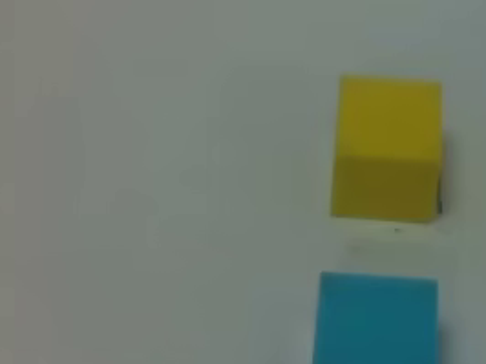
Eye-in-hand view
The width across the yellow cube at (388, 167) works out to 1.5 inches.
